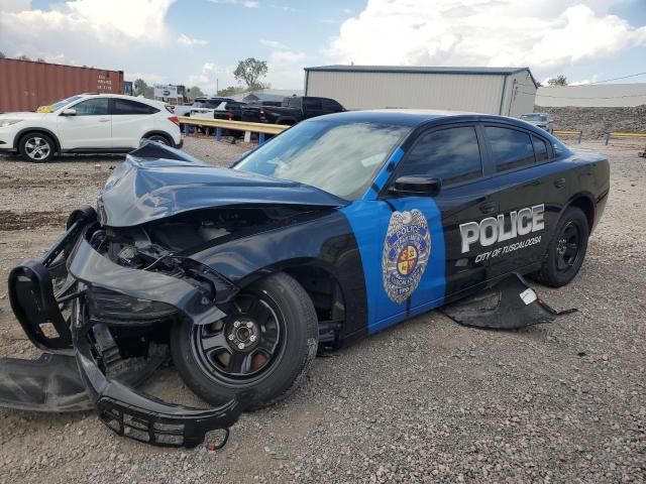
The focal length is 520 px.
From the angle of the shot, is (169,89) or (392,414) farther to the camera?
(169,89)

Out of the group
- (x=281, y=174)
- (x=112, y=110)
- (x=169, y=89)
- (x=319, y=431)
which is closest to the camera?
(x=319, y=431)

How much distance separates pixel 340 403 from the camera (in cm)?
282

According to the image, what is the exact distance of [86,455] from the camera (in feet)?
7.66

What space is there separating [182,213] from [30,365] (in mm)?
1193

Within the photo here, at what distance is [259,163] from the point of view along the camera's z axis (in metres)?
3.88

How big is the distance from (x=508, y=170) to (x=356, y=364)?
6.65ft

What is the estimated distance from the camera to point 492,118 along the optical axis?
4.21 m

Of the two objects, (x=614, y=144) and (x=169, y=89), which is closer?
(x=614, y=144)

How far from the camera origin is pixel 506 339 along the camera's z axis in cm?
369

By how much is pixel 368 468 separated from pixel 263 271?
105 cm

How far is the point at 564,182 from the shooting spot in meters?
4.52

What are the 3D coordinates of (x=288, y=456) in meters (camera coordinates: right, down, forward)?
(-0.16, 1.00, 2.41)

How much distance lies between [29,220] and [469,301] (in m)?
5.44

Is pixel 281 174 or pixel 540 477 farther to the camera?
pixel 281 174

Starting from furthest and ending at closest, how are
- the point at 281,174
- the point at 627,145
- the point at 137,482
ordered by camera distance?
the point at 627,145
the point at 281,174
the point at 137,482

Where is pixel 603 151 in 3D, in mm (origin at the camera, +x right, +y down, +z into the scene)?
(11971, -3861, 22031)

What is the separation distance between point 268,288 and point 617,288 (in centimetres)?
381

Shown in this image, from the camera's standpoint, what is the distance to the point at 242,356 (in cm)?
266

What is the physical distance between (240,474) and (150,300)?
866 mm

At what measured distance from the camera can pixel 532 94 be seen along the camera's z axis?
37531mm

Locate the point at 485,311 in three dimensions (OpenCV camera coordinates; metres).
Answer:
(1.25, 0.53, 3.99)

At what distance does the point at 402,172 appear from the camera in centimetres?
337
